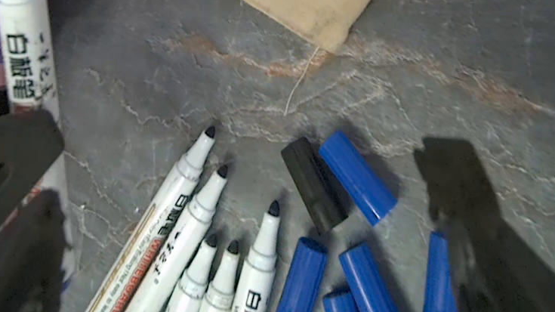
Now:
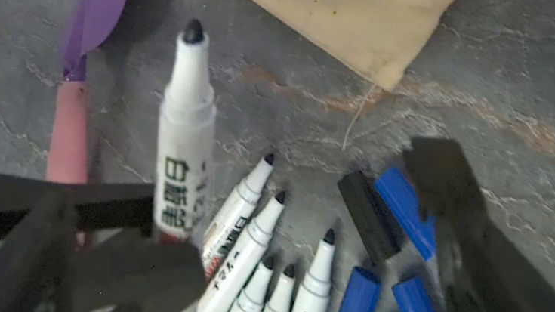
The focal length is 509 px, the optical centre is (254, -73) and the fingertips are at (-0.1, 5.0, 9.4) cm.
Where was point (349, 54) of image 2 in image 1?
[291, 16]
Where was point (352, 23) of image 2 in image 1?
out of view
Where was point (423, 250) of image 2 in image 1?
[369, 216]
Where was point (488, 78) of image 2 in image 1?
[434, 33]
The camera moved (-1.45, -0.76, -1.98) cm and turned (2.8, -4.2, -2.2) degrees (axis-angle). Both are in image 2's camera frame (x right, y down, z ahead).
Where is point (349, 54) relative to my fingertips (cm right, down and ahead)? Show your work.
In image 1: (291, 16)
Lens distortion: small
With the camera's turn undone = (291, 16) rotated by (-2.8, 4.2, 2.2) degrees = (325, 45)
Disparity in x = 325 − 349 = -24 px
Pixels from centre = 325 − 254 = 71 px
Depth = (focal length × move right − pixels from centre × move ahead) ÷ disparity = (509 × (-1.45) − 71 × (-1.98)) ÷ (-24) = (-738.05 − (-140.58)) ÷ (-24) = -597.47 ÷ (-24) = 24.9 cm
Right of the camera ≈ 4.6 cm
Down from the camera ≈ 5.8 cm
From the fingertips = (right, down, depth) − fingertips = (4.6, 5.8, 24.9) − (-0.1, 5.0, 9.4) = (4.7, 0.8, 15.5) cm
If I closed now, would that point be between the fingertips? no
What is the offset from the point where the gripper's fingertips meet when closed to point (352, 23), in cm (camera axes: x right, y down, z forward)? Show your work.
In image 1: out of view, so can't triangulate
Depth ≈ 25.6 cm
Right of the camera ≈ 4.9 cm
Down from the camera ≈ 4.5 cm
From the fingertips = (right, down, depth) − fingertips = (4.9, 4.5, 25.6) − (-0.1, 5.0, 9.4) = (5.0, -0.5, 16.2) cm
If I closed now, would that point be between the fingertips? no
